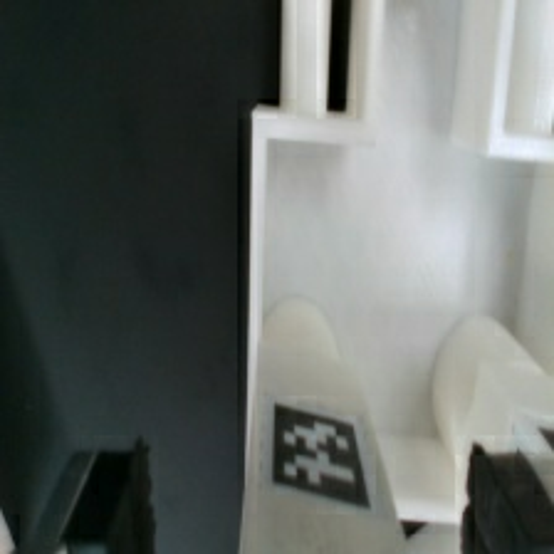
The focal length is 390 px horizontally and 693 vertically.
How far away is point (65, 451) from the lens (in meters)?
0.157

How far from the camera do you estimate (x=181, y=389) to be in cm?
15.3

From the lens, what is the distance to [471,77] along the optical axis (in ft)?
0.437

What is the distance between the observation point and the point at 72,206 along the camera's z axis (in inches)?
5.60

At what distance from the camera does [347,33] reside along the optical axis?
134 millimetres

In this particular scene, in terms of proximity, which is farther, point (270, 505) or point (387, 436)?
point (387, 436)

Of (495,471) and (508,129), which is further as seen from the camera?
(508,129)

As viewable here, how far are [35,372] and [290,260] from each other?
0.333 feet

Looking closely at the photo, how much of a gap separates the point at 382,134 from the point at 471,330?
0.172 ft

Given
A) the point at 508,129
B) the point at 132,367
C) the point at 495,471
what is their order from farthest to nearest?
the point at 132,367 → the point at 508,129 → the point at 495,471

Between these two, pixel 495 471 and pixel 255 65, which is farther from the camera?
pixel 255 65

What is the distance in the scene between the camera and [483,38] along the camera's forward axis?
130mm

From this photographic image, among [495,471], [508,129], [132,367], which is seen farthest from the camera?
[132,367]

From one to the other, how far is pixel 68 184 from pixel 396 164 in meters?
0.118

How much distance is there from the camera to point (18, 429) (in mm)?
155

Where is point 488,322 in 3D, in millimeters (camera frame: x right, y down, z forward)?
(76, 10, 144)

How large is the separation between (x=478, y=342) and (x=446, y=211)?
2.9cm

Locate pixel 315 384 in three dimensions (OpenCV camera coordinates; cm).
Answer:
(1.0, 1.8, 10.8)

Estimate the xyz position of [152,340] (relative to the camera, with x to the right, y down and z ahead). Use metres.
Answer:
(-0.049, 0.015, 0.150)

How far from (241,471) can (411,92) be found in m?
0.103

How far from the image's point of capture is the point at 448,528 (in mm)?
159

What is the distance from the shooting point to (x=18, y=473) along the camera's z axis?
15.8 centimetres

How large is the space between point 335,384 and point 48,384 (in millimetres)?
114
